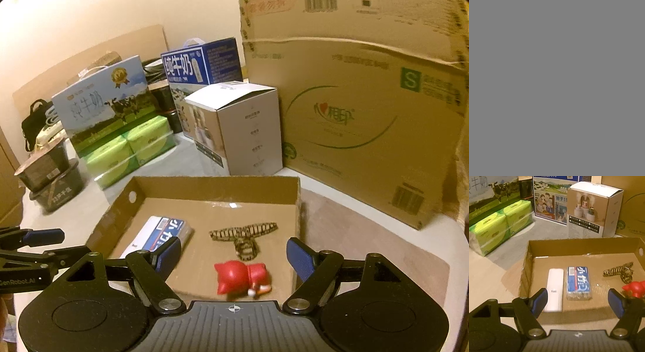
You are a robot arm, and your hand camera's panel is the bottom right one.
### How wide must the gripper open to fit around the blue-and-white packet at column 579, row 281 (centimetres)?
It measures about 5.1 centimetres.

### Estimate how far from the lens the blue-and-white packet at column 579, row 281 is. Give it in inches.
Close to 12.7 inches.

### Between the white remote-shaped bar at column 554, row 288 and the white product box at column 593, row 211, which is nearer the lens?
The white remote-shaped bar, by the look of it.

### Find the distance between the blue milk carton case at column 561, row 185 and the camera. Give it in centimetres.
Looks like 47.3 centimetres.

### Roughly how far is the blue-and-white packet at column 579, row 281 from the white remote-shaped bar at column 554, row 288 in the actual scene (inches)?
About 2.4 inches, straight-line.

